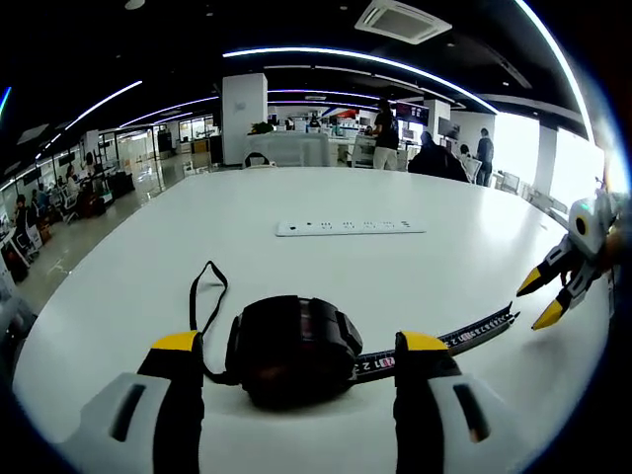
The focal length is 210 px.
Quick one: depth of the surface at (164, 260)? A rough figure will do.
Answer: The surface at (164, 260) lies at roughly 27 cm from the camera.
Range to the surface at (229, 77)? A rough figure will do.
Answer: The depth of the surface at (229, 77) is 388 cm.
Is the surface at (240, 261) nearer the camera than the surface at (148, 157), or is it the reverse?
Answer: The surface at (240, 261) and the surface at (148, 157) differ in depth, and the closer of them is the surface at (240, 261).
